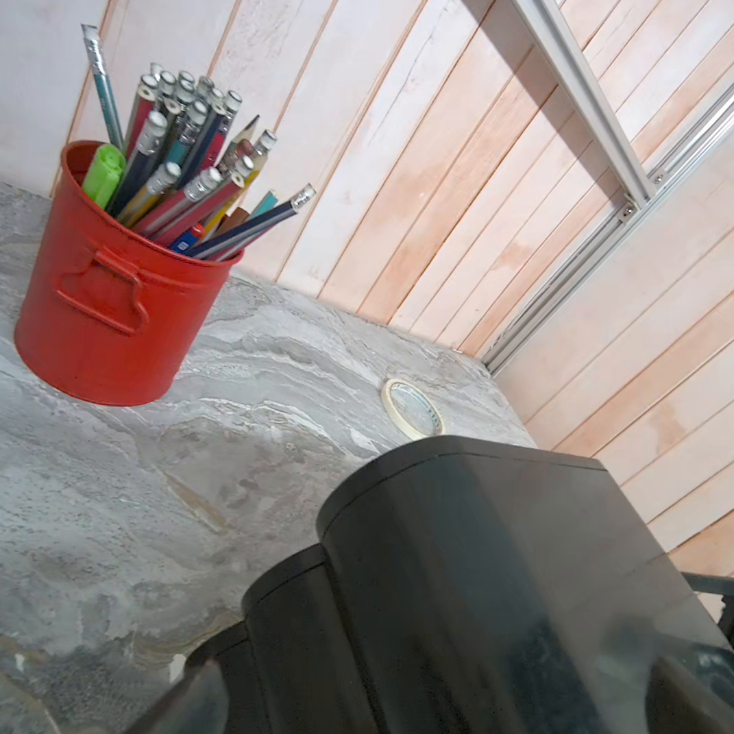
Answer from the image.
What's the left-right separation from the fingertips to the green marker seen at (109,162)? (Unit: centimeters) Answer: left 15.0 cm
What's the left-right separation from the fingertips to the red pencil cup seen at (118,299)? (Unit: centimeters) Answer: left 16.9 cm
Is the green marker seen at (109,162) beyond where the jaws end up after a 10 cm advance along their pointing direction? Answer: yes
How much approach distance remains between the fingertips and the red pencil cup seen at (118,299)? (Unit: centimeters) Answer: 18.5 cm
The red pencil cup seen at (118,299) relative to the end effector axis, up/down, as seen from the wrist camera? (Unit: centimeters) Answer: up 3.0 cm
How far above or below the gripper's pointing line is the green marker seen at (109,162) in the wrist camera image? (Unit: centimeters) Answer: up 9.1 cm
